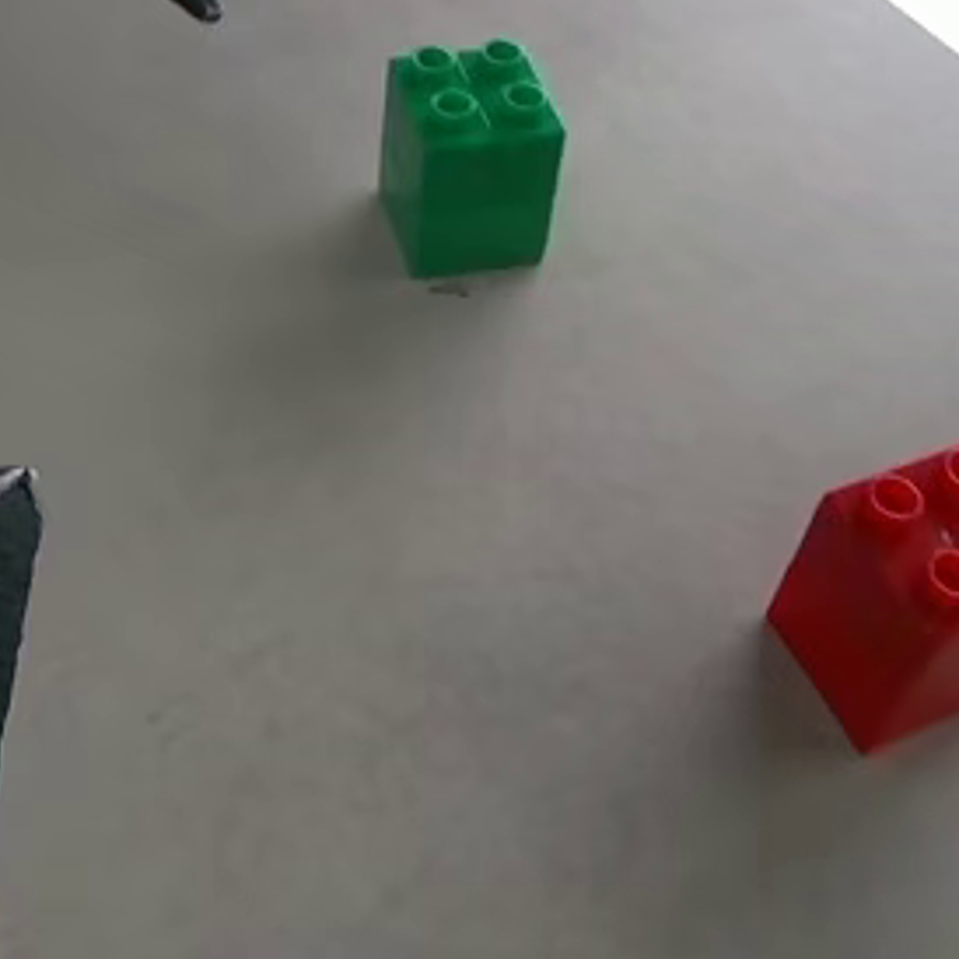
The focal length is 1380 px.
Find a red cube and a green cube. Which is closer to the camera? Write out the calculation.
Red cube: at (894, 617), depth ≈ 21.0 cm
Green cube: at (474, 127), depth ≈ 27.1 cm
Comparison: 21.0 < 27.1
Closer to the camera: red cube
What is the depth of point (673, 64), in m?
0.348
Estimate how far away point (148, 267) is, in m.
0.291
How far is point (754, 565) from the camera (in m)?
0.248
